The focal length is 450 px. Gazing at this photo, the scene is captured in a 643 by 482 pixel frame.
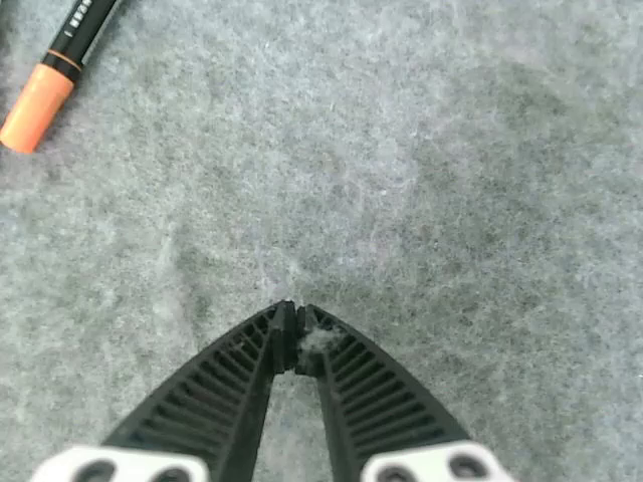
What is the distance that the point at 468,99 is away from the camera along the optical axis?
149 millimetres

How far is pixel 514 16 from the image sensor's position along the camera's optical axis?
154 millimetres

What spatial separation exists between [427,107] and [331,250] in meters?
0.056

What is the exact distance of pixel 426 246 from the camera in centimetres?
14.1

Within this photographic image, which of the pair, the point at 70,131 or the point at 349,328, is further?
the point at 70,131

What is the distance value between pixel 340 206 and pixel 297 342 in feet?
0.153

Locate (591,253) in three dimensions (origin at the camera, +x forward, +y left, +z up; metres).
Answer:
(0.144, -0.082, -0.004)

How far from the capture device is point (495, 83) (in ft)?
0.492

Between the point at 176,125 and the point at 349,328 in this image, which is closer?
the point at 349,328

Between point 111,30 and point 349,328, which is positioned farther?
point 111,30

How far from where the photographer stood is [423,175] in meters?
0.144

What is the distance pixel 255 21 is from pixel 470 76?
7.3 cm

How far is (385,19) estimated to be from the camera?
151mm

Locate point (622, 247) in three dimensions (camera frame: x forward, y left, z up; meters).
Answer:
(0.144, -0.092, -0.002)

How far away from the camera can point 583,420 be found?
0.137 meters

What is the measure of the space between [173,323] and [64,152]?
0.063 meters

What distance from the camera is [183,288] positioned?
0.447 feet

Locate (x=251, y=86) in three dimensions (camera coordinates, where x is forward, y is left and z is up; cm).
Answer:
(14.6, 2.6, 5.0)

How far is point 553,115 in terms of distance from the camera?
149 mm

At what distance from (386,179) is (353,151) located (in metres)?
0.014

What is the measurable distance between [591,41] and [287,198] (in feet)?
0.382
